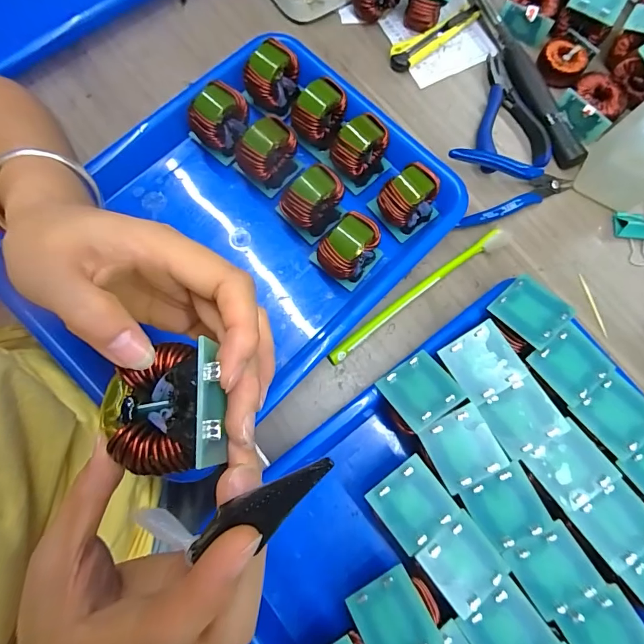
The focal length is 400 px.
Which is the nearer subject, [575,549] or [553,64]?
[575,549]

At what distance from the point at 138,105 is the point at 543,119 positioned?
386 millimetres

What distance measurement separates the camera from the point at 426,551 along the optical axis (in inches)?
10.10

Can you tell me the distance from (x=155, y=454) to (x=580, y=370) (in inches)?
11.27

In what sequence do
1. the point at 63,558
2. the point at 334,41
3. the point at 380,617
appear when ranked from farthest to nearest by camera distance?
the point at 334,41, the point at 380,617, the point at 63,558

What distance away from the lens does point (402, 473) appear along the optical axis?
0.267 meters

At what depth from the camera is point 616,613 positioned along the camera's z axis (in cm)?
25.3

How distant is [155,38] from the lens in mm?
402

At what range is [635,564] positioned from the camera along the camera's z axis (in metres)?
0.260

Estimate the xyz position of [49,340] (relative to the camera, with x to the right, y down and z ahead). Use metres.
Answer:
(-0.203, 0.014, 0.300)

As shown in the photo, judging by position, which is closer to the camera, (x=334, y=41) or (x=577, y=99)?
(x=577, y=99)

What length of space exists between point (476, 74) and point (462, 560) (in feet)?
1.416

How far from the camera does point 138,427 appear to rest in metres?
0.147

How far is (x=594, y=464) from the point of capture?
26.9 cm

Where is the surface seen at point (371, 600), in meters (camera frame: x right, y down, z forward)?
(0.031, 0.175, 0.253)

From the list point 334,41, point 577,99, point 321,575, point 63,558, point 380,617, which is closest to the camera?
point 63,558

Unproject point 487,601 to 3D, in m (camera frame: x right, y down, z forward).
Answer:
(0.103, 0.174, 0.251)

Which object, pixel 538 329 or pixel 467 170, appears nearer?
pixel 538 329

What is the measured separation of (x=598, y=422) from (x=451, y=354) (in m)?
0.112

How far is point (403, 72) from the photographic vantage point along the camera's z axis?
0.399 meters

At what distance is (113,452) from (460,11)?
50.3cm

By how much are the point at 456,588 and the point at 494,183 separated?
13.24 inches

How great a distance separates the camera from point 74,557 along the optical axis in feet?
0.475
